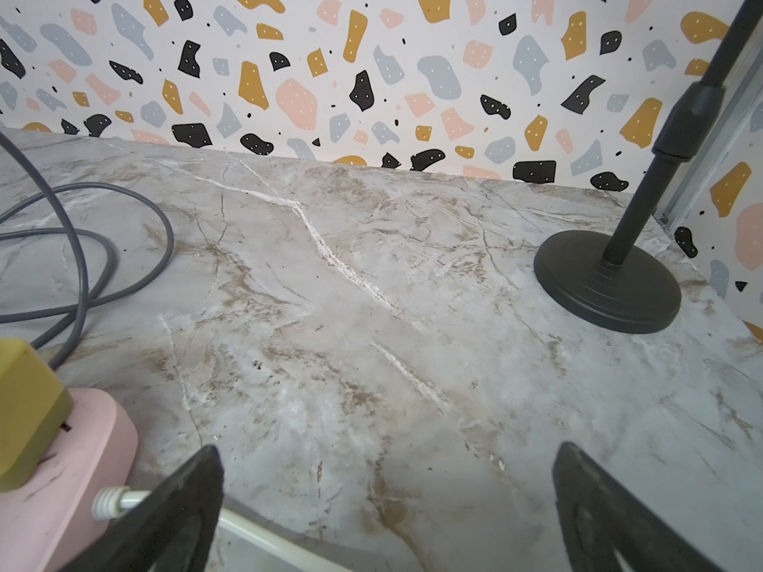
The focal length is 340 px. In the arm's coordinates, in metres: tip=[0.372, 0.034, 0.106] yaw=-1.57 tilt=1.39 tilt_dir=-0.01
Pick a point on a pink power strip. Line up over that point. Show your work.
Pink power strip: at (46, 491)
Going straight down, the gripper lands at: (378, 566)
Error right in the picture ≈ -0.139 m
Error up in the picture ≈ 0.012 m
Picture right, in the arm's axes = (cos(yaw), sin(yaw)) = (cos(-1.57), sin(-1.57)) = (0.001, -1.000)
Picture up, in the arm's axes = (-sin(yaw), cos(yaw)) = (1.000, 0.001)
Move = error right * picture right + error up * picture up = -0.139 * (0.001, -1.000) + 0.012 * (1.000, 0.001) = (0.012, 0.139) m
Target = tip + move = (0.372, 0.034) + (0.012, 0.139) = (0.384, 0.173) m
Length of the move = sqrt(0.012^2 + 0.139^2) = 0.140 m
Lined up already (within 0.02 m)? 0.140 >= 0.02, so no
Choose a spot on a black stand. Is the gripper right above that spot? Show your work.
Black stand: at (607, 283)
Going straight down, the gripper lands at: (378, 566)
Error right in the picture ≈ 0.177 m
Error up in the picture ≈ 0.168 m
Picture right, in the arm's axes = (cos(yaw), sin(yaw)) = (cos(-1.57), sin(-1.57)) = (0.001, -1.000)
Picture up, in the arm's axes = (-sin(yaw), cos(yaw)) = (1.000, 0.001)
Move = error right * picture right + error up * picture up = 0.177 * (0.001, -1.000) + 0.168 * (1.000, 0.001) = (0.168, -0.177) m
Target = tip + move = (0.372, 0.034) + (0.168, -0.177) = (0.540, -0.143) m
Length of the move = sqrt(0.168^2 + (-0.177)^2) = 0.244 m
Lined up (within 0.02 m)? 0.244 >= 0.02, so no
